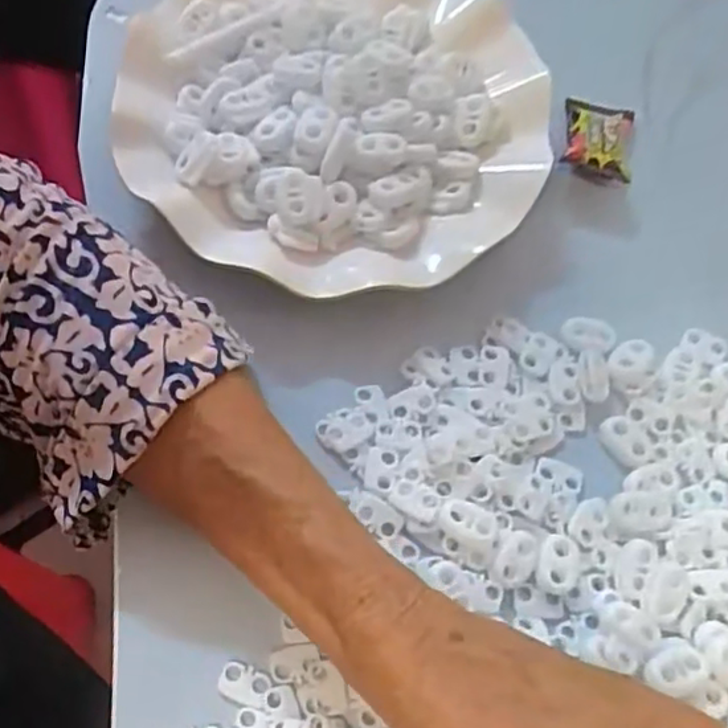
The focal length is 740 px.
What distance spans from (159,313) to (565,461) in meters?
0.17

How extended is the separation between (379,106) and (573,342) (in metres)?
0.13

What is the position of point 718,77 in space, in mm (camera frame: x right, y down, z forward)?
(169, -137, 428)

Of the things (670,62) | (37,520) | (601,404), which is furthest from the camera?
(37,520)

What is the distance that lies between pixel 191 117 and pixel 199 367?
0.14 meters

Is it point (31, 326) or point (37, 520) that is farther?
point (37, 520)

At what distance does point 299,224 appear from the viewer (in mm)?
310

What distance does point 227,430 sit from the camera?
23.0cm

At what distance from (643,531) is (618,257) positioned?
0.429 feet

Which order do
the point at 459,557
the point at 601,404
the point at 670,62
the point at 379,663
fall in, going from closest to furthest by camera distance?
the point at 379,663 < the point at 459,557 < the point at 601,404 < the point at 670,62

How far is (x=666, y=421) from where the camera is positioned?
0.33 m

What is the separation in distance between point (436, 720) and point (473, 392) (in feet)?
0.49

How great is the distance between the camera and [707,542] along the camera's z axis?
299mm

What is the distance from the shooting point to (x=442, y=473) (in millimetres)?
289

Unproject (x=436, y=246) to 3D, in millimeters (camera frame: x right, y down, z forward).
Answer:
(27, -46, 324)

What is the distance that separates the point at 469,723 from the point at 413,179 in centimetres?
22.1

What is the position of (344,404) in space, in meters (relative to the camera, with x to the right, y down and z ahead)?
(-0.009, 0.017, 0.301)

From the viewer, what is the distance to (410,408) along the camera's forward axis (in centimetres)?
30.3

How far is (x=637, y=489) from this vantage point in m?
0.30

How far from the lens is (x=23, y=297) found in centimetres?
24.1

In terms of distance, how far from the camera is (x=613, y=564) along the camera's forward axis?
29.1cm

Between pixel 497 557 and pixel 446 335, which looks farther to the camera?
pixel 446 335

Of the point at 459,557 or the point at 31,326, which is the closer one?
the point at 31,326
